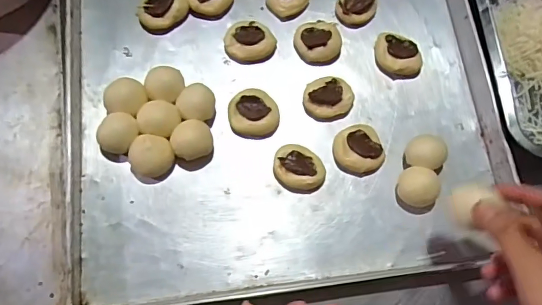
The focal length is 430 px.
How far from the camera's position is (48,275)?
435 millimetres

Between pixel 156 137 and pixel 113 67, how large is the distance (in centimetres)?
10.9

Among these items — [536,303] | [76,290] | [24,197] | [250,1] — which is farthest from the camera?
[250,1]

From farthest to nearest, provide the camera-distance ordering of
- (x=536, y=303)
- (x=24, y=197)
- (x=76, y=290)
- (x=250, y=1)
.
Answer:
(x=250, y=1) > (x=24, y=197) > (x=76, y=290) > (x=536, y=303)

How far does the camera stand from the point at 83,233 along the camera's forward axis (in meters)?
0.427

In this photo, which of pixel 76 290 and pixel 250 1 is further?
pixel 250 1

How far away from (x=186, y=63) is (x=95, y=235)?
0.691ft

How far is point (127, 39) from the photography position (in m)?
0.495

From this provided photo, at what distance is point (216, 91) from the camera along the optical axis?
1.579ft

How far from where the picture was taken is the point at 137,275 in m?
0.413

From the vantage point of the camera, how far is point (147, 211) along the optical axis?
43.6 centimetres

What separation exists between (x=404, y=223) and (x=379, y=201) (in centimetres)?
3.4

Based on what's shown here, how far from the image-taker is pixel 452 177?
18.46 inches

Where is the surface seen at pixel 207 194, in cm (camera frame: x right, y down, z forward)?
(-6.7, 4.4, 44.8)

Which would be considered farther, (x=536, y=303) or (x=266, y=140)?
(x=266, y=140)

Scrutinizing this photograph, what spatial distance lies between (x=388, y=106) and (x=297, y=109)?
103 mm

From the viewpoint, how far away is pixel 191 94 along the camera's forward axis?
1.493 feet

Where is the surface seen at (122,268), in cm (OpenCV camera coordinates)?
(-14.5, 11.3, 41.6)

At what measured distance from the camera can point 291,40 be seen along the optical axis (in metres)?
0.506

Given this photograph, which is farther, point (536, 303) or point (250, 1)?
point (250, 1)

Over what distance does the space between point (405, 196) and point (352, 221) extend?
6.0 centimetres

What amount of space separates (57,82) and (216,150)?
20.9 centimetres

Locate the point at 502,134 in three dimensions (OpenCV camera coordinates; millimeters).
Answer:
(248, -19, 455)
